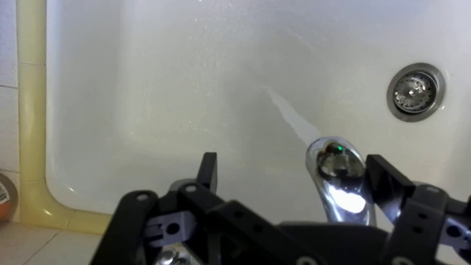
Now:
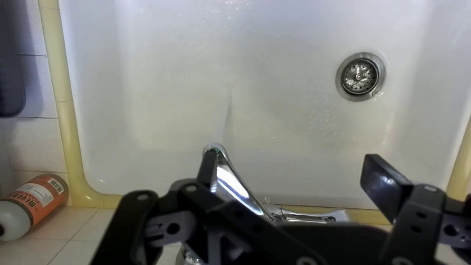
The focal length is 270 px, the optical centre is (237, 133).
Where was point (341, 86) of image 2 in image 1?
[392, 101]
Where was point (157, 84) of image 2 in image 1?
[164, 69]
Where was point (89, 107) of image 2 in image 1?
[69, 82]
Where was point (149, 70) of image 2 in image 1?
[156, 50]
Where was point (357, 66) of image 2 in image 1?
[414, 79]
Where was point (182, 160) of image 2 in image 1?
[185, 172]
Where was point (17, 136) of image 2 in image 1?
out of view
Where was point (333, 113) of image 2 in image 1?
[377, 133]
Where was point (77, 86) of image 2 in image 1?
[55, 46]
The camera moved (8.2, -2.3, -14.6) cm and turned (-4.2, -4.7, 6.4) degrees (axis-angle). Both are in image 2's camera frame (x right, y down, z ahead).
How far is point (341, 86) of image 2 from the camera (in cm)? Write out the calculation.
Same point in image 1: (392, 101)
Lens distortion: small
With the camera's turn undone = (392, 101) rotated by (4.2, 4.7, -6.4) degrees = (419, 59)
Shift in x = 419 − 341 = 78 px
Pixels from centre = 419 − 237 = 182 px
Depth = (focal length × move right − pixels from centre × move ahead) ÷ shift = (270 × 8.2 − 182 × (-14.6)) ÷ 78 = (2214 − (-2657.2)) ÷ 78 = 4871.2 ÷ 78 = 62.5 cm
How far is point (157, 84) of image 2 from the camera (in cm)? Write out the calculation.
Same point in image 1: (164, 69)
Lens distortion: small
With the camera's turn undone = (164, 69) rotated by (4.2, 4.7, -6.4) degrees = (178, 57)
Shift in y = 57 − 84 = -27 px
Pixels from centre = 57 − 133 = -76 px
Depth = (focal length × move down − pixels from centre × move ahead) ÷ shift = (270 × (-2.3) − (-76) × (-14.6)) ÷ (-27) = (-621 − 1109.6) ÷ (-27) = -1730.6 ÷ (-27) = 64.1 cm
